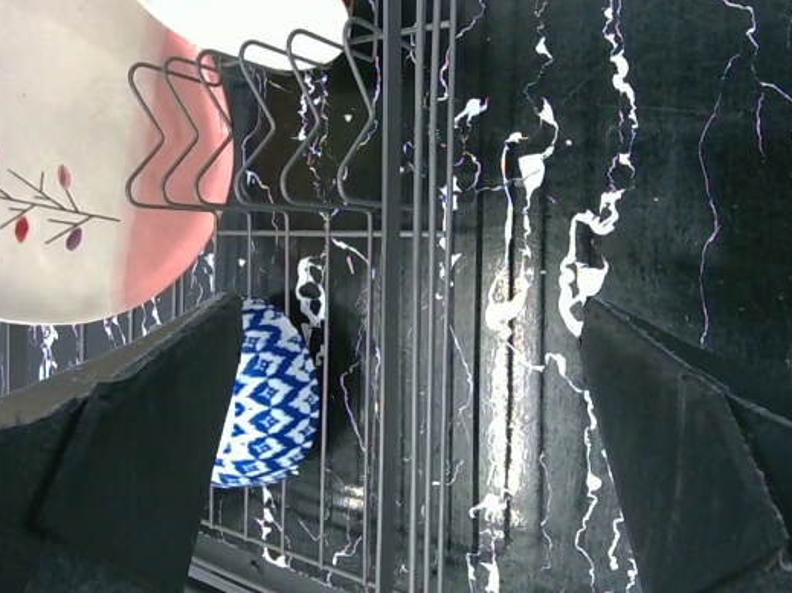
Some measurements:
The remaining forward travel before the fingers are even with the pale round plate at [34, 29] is 20 cm.
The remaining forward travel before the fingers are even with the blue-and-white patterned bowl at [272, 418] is 5 cm.
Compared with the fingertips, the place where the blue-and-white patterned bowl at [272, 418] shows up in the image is lower.
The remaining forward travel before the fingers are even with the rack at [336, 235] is 15 cm.
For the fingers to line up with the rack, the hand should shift 4 cm to the left.
